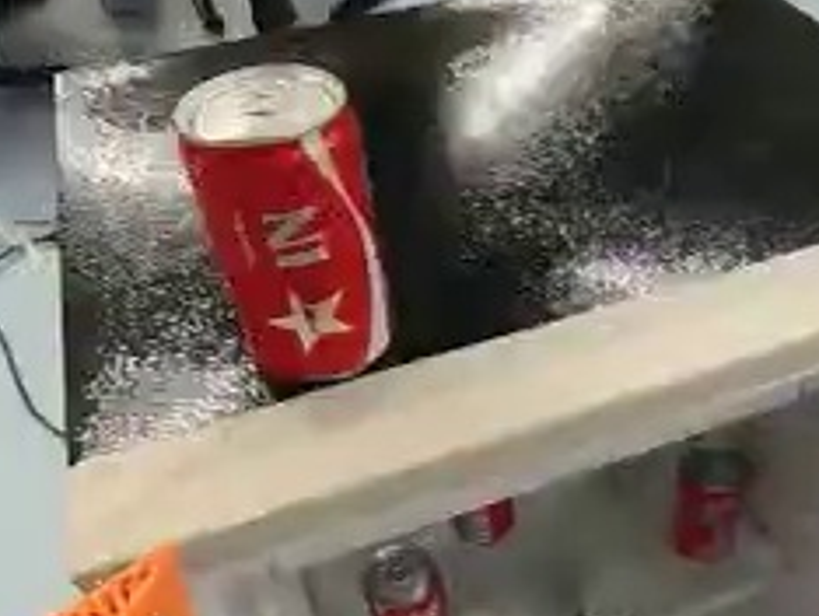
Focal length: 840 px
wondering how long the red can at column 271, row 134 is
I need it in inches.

Around 4.5 inches, longest side.

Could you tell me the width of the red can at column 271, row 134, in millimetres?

About 56 millimetres.

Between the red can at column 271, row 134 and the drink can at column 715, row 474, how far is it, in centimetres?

The distance is about 48.7 centimetres.

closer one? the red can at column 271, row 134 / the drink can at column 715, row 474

The red can.

